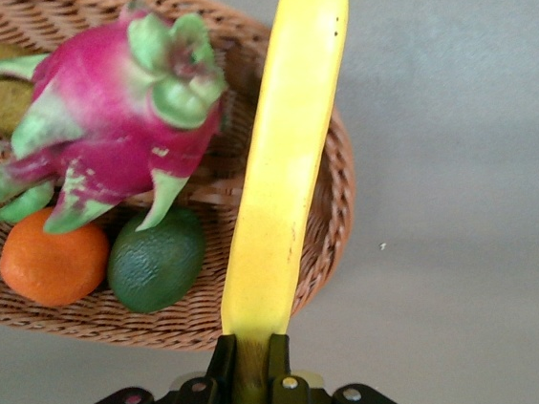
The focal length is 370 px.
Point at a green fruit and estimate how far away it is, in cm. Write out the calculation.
Location: (155, 263)
Edge pixels: (108, 270), (205, 250)
Span in the image = √((205 − 108)² + (270 − 250)²) = 99 px
Actual span ≈ 6.7 cm
Distance = focal length × actual span ÷ span in the image = 370 × 6.7 ÷ 99 = 25.0 cm
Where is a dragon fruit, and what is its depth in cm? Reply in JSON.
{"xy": [123, 116], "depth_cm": 18.0}
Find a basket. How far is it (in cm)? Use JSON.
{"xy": [33, 19], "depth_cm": 23.1}
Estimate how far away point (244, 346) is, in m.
0.150
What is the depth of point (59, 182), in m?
0.262
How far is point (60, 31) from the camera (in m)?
0.235
